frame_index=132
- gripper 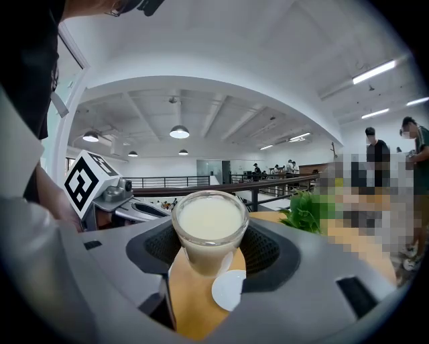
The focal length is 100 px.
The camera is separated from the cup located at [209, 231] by 6 centimeters.
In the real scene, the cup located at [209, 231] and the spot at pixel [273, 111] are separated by 441 centimeters, point to point.
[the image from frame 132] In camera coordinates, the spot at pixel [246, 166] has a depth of 576 centimeters.
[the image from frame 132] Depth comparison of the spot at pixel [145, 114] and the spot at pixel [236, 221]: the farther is the spot at pixel [145, 114].
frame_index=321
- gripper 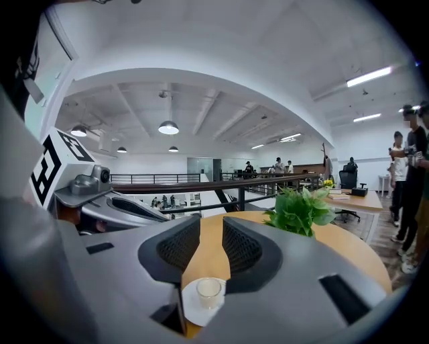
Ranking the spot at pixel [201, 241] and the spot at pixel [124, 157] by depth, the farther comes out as the spot at pixel [124, 157].
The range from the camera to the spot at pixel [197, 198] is 518 centimeters.
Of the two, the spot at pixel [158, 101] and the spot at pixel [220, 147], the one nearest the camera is the spot at pixel [158, 101].
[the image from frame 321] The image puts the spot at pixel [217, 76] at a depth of 91 centimeters.
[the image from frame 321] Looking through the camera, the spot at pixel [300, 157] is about 432 centimeters away.
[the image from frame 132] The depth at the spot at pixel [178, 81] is 90 centimeters.
